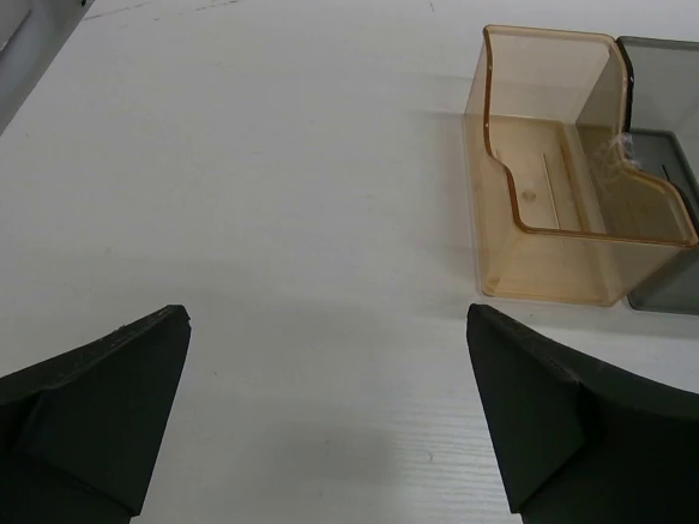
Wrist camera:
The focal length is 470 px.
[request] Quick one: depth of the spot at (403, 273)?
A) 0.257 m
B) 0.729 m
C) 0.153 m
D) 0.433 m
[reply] A
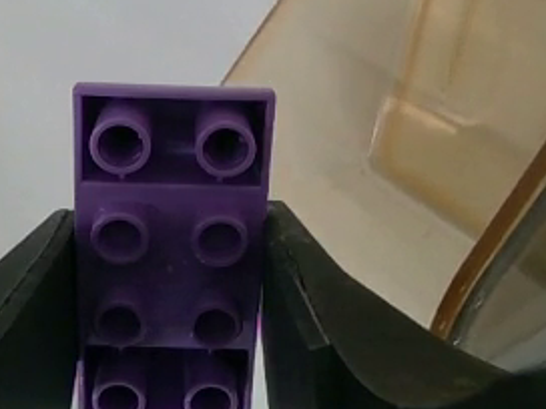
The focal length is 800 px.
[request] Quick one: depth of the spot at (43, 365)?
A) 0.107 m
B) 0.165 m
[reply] A
